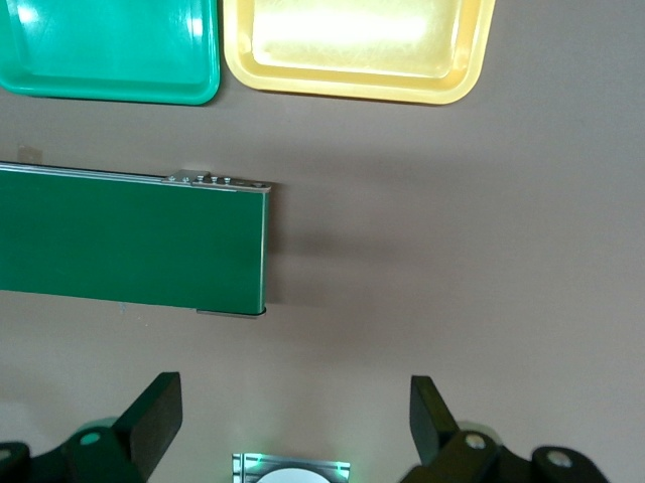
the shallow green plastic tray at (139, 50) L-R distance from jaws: 191 mm to the left
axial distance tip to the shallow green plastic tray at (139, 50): 295 mm
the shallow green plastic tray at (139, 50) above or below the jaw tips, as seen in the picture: Above
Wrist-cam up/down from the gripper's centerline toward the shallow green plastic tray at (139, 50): Up
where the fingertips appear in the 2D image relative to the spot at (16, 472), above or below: Above
